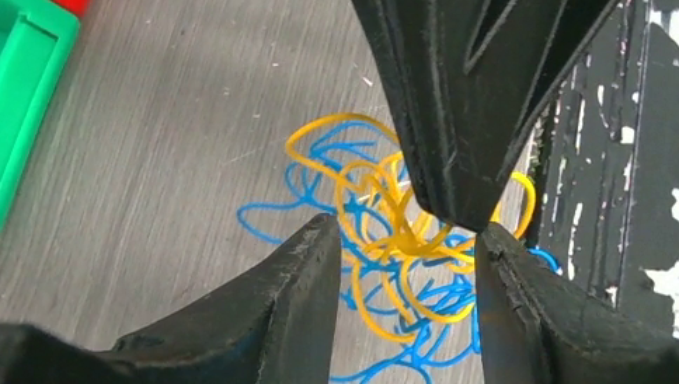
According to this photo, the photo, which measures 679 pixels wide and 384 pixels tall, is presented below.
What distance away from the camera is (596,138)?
393 mm

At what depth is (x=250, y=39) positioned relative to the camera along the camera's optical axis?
379mm

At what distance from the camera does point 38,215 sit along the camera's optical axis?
1.153 feet

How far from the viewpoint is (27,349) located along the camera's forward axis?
3.8 cm

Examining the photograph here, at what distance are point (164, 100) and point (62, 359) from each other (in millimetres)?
343

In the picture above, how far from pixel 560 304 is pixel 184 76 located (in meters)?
0.321

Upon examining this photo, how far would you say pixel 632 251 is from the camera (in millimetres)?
381

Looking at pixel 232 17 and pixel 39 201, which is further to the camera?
pixel 232 17

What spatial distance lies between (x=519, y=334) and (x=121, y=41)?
13.51 inches

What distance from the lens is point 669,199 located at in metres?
0.390

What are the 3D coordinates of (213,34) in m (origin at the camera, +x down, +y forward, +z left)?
(-0.097, 0.377, 0.075)

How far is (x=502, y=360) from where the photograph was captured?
0.097 metres

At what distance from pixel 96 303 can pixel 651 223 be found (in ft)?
1.125

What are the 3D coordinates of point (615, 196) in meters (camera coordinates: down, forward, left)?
(0.004, 0.388, -0.185)

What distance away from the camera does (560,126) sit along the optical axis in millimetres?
392

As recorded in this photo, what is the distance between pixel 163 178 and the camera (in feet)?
1.184

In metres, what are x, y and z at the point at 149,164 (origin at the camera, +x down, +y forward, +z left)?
(-0.016, 0.361, 0.107)

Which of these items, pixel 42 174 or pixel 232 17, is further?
pixel 232 17

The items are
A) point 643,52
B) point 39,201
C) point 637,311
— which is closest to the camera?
point 39,201

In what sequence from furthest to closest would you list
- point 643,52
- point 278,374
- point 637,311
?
point 643,52, point 637,311, point 278,374

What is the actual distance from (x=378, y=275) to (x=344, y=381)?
0.207 feet

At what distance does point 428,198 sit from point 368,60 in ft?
0.881

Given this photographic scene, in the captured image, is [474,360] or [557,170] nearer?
[474,360]
